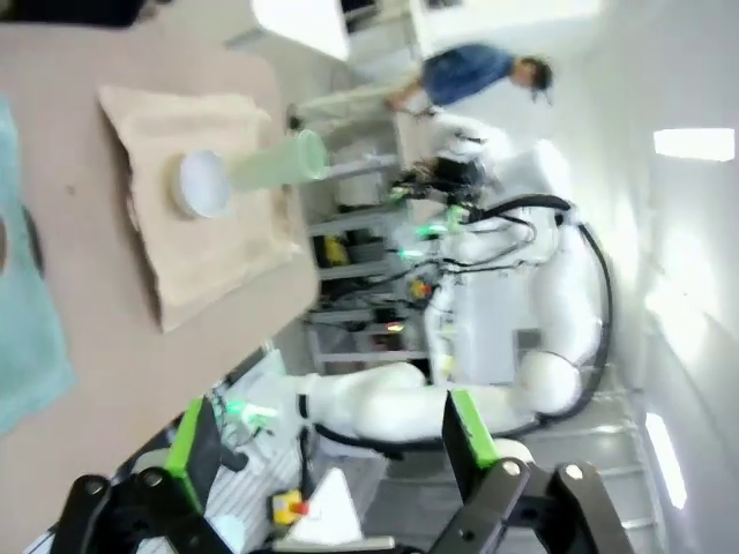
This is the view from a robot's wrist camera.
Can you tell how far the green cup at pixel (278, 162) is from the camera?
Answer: roughly 0.67 m
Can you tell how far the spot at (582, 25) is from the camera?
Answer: roughly 3.28 m
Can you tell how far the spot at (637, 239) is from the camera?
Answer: roughly 3.54 m
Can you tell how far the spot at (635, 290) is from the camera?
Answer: roughly 3.74 m
